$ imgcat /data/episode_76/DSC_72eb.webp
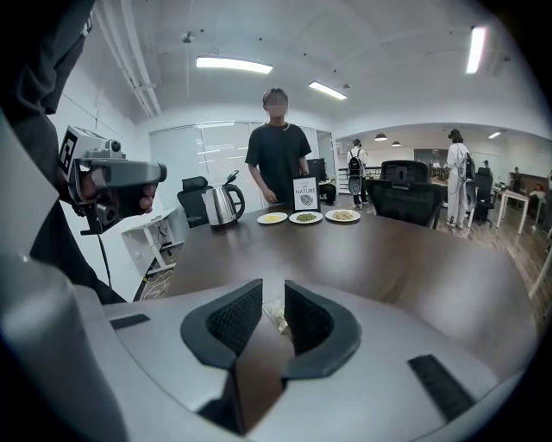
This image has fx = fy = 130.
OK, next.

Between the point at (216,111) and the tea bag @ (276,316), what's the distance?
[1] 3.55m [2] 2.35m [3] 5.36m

1

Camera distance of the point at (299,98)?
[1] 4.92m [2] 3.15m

2

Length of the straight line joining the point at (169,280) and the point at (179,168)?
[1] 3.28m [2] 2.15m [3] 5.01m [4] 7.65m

2

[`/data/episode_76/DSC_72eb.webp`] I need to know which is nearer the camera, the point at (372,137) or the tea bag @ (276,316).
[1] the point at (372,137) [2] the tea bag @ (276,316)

2

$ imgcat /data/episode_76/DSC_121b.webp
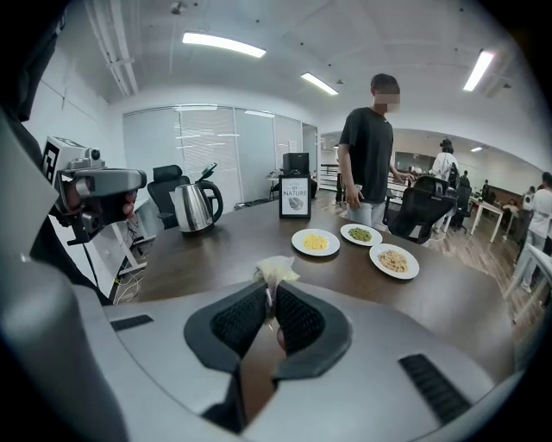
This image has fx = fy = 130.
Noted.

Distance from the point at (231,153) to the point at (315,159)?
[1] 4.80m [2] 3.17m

2

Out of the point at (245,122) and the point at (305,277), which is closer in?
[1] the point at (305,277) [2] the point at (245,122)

1

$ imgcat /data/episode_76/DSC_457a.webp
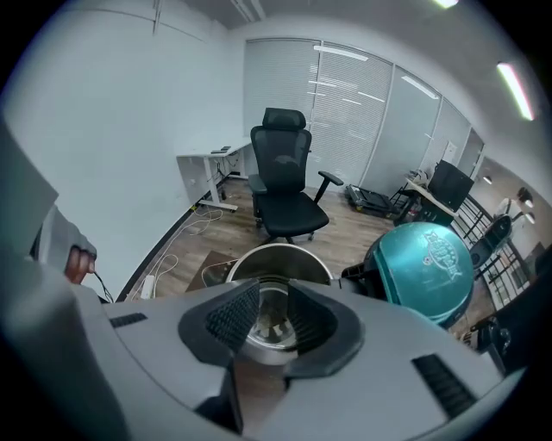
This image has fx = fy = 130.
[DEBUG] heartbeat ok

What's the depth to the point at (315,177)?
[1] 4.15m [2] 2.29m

2

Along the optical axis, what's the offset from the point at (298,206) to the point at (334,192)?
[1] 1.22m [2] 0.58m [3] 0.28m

1

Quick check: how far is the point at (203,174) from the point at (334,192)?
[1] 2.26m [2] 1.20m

1

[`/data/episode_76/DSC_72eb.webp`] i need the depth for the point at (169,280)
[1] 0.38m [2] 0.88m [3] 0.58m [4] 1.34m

4

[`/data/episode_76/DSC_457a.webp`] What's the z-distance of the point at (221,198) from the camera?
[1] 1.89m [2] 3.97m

1

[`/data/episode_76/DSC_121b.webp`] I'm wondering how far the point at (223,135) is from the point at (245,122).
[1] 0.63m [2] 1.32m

1

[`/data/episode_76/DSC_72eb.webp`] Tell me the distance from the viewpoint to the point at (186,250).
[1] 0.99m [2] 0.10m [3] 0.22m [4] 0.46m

4

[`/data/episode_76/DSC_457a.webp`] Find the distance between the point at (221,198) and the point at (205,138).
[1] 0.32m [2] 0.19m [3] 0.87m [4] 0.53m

3

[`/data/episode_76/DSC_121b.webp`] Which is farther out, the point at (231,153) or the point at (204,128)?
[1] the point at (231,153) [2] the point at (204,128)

1

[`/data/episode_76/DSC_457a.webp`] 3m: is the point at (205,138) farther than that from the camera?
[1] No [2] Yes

1

